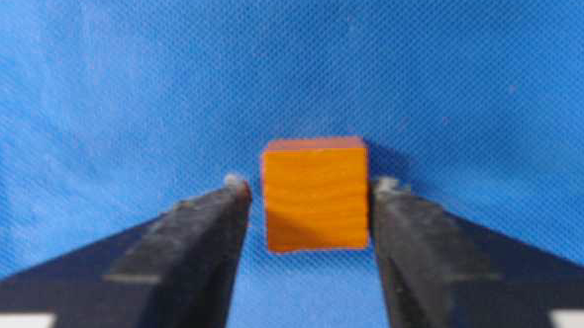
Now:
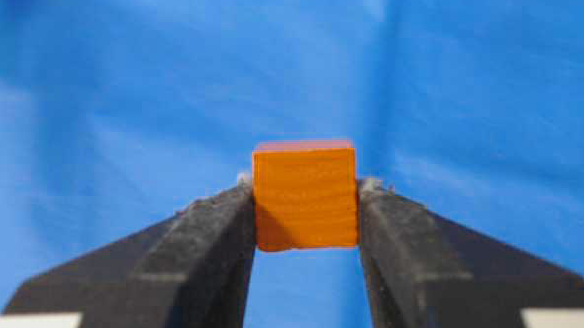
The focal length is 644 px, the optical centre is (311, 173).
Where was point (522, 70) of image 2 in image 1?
[251, 36]
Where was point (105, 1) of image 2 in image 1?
out of view
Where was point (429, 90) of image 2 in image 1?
[68, 119]
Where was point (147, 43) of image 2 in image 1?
out of view
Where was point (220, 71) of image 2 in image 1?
out of view
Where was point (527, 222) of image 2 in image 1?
out of view
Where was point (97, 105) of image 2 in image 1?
out of view
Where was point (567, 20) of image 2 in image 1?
out of view
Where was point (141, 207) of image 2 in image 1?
out of view
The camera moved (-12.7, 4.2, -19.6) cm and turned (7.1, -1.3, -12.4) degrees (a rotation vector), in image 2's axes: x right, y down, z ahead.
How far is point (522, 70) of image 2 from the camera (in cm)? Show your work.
In image 1: (251, 36)
Lens distortion: small
Without the rotation = (251, 36) rotated by (-7.1, 1.3, 12.4) degrees = (288, 109)
Shift in x = 288 - 522 = -234 px
Pixels from centre = 288 - 311 = -23 px
Depth = (focal length * move right - pixels from centre * move ahead) / shift = (644 * (-12.7) - (-23) * (-19.6)) / (-234) = (-8178.8 - 450.8) / (-234) = -8629.6 / (-234) = 36.9 cm
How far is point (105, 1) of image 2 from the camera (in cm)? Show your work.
In image 1: out of view, so can't triangulate
Estimated depth ~ 37.7 cm
